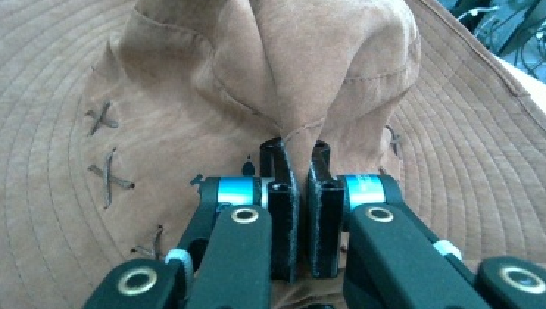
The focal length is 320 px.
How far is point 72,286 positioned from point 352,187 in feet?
0.43

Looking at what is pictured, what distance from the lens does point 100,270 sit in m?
0.15

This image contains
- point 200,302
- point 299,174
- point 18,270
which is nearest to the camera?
point 200,302

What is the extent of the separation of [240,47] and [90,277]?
0.12 meters

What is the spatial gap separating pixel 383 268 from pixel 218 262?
30mm

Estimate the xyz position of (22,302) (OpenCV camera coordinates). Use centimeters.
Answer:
(-11.4, 6.7, 14.0)

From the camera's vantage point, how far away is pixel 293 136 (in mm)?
105

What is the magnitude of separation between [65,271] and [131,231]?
0.03 meters

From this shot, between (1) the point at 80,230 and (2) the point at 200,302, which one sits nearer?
(2) the point at 200,302

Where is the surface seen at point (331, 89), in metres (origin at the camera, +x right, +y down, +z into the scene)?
(0.020, -0.022, 0.110)

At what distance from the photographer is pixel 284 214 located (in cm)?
8.6

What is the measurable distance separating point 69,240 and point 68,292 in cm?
3.0

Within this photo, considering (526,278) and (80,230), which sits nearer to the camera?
(526,278)

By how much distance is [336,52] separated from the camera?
116mm

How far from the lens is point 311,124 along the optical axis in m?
0.10

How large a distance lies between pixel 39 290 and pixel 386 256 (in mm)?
160

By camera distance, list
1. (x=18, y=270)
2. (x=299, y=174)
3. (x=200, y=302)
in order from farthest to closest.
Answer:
(x=18, y=270) > (x=299, y=174) > (x=200, y=302)

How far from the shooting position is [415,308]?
50 mm

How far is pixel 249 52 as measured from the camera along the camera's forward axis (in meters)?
0.13

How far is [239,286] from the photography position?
53mm

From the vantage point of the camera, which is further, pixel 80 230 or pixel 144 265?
pixel 80 230

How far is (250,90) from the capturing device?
0.425 ft

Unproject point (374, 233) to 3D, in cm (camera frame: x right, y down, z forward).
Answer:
(2.1, 1.6, 6.8)
